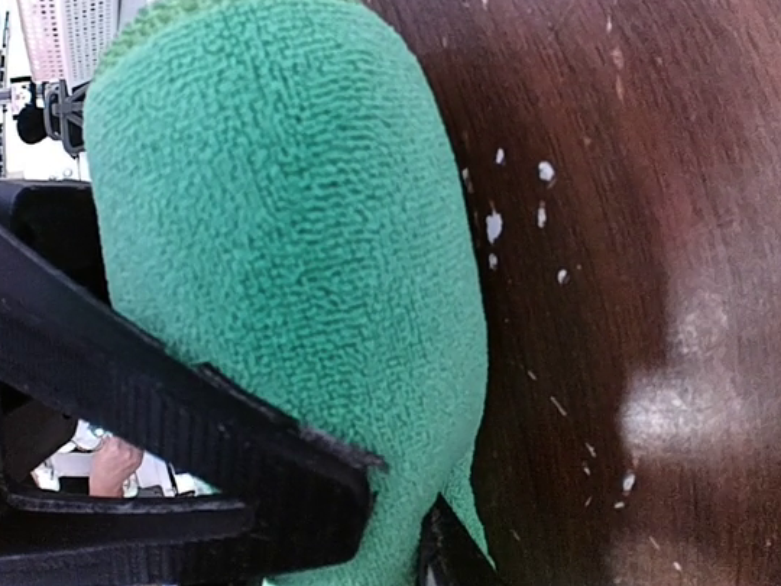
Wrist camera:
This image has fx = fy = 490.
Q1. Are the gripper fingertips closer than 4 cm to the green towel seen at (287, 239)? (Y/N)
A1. N

